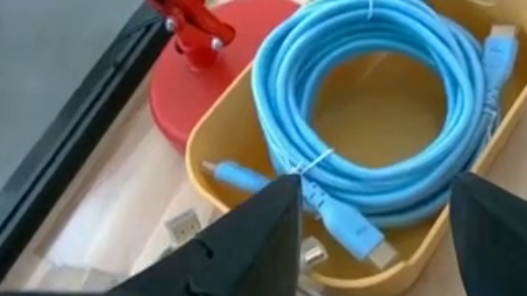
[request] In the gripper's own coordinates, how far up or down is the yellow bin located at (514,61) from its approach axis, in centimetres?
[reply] Down: 3.3 cm.
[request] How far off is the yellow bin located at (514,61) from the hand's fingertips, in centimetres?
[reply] 24.0 cm.
